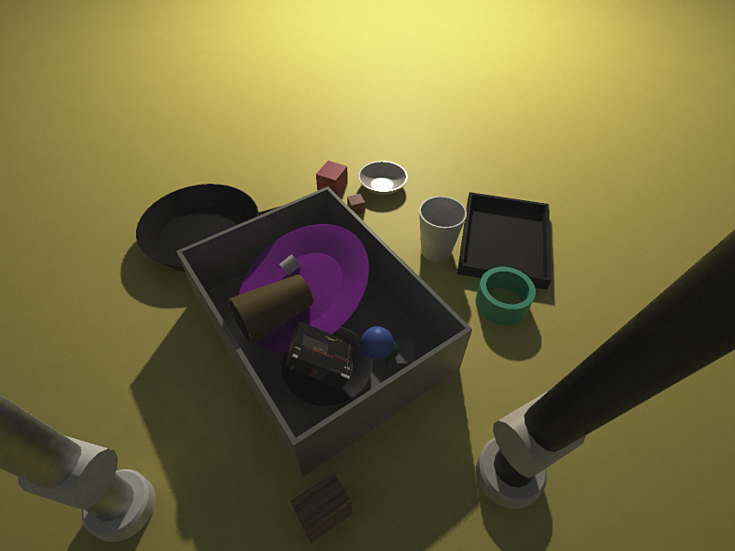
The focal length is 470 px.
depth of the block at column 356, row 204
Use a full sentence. The camera is separated from the block at column 356, row 204 by 100.5 cm.
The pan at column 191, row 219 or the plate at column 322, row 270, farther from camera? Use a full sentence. Of the pan at column 191, row 219 and the plate at column 322, row 270, the camera is farther from the pan.
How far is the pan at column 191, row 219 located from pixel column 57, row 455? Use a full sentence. The real-world distance between the pan at column 191, row 219 and pixel column 57, row 455 is approximately 62.2 cm.
